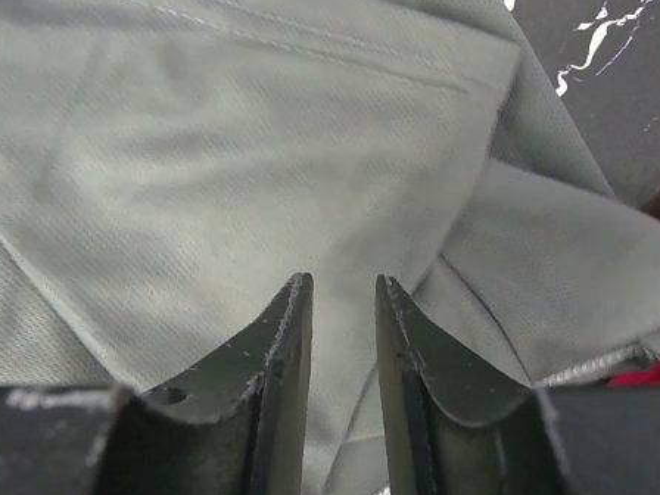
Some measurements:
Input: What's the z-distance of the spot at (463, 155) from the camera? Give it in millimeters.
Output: ~158 mm.
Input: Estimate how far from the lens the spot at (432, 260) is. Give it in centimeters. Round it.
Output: ~17 cm.
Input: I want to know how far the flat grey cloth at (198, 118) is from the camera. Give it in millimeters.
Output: ~147 mm.
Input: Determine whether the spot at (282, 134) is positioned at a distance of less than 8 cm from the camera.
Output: No.
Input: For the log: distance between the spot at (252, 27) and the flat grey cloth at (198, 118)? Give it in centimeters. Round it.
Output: ~3 cm.
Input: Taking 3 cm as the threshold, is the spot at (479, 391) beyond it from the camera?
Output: Yes.
